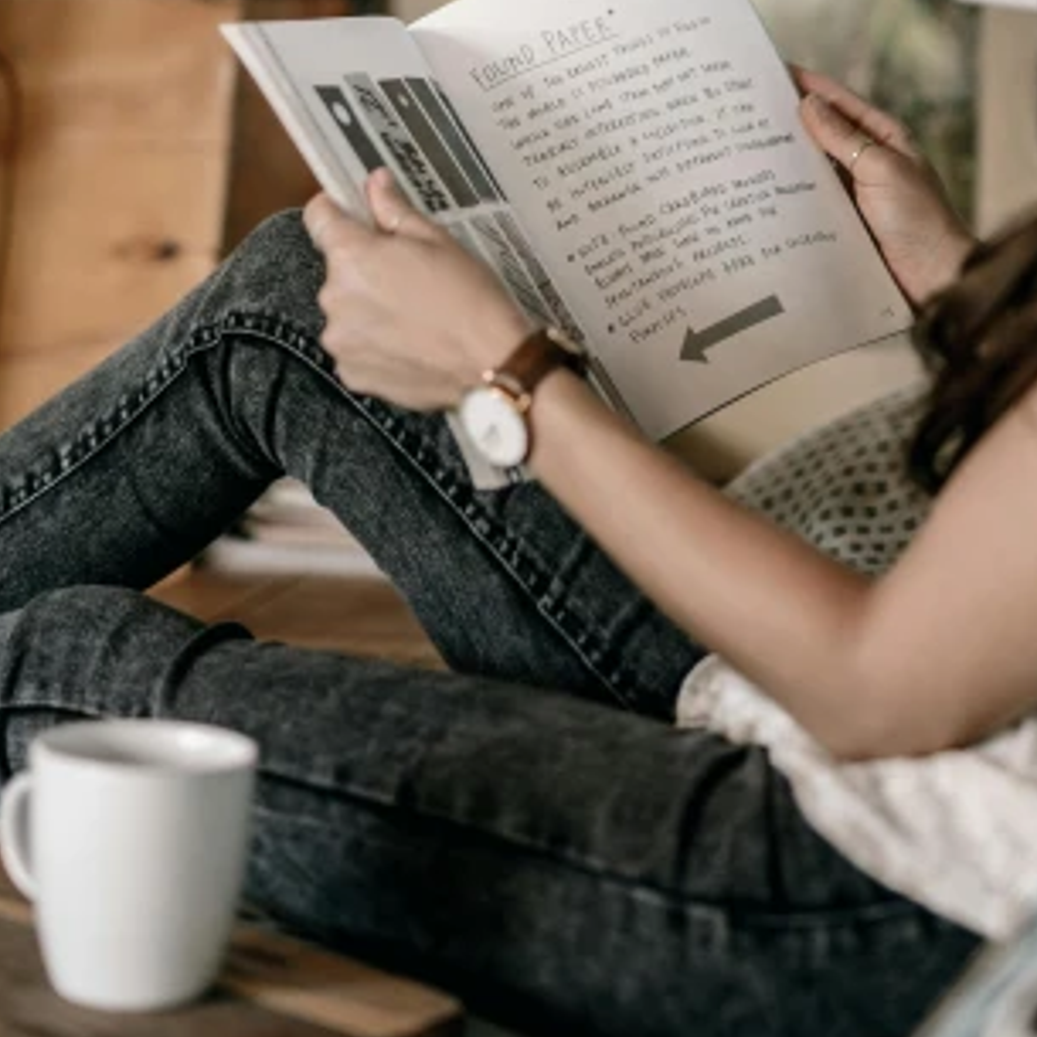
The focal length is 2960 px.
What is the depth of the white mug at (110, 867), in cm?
98.4
